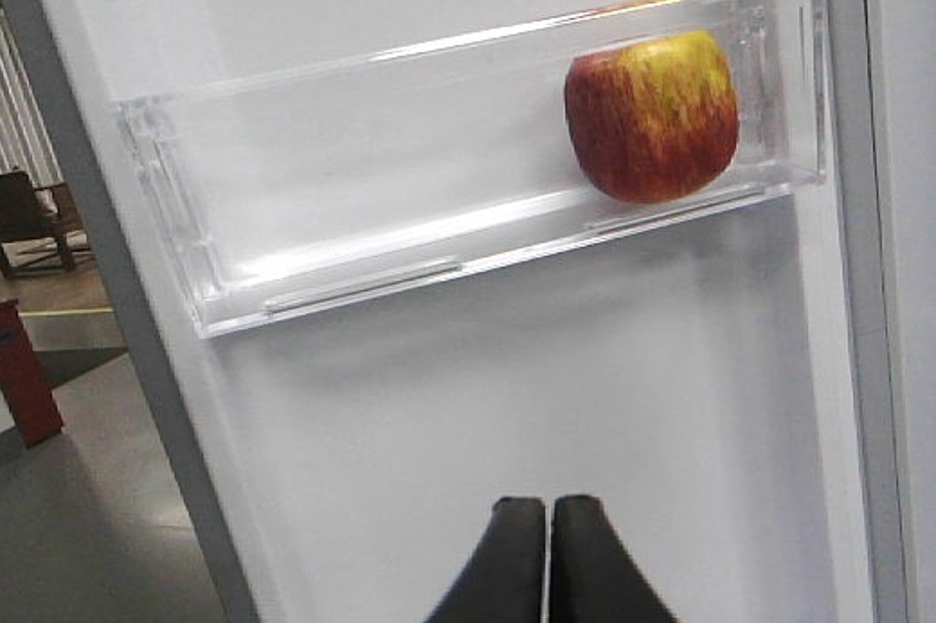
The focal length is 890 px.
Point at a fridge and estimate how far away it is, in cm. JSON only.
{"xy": [393, 321], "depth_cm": 41.7}
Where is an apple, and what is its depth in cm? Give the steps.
Pixel: (652, 110)
Edges: (570, 139), (735, 103)
Size in the image = √((735 - 570)² + (139 - 103)²) = 169 px
Real size ≈ 6.7 cm
Distance from the camera = focal length × real size / size in the image = 890 × 6.7 / 169 = 35.3 cm
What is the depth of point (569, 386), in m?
0.448
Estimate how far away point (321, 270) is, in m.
0.388
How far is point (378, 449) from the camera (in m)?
0.433
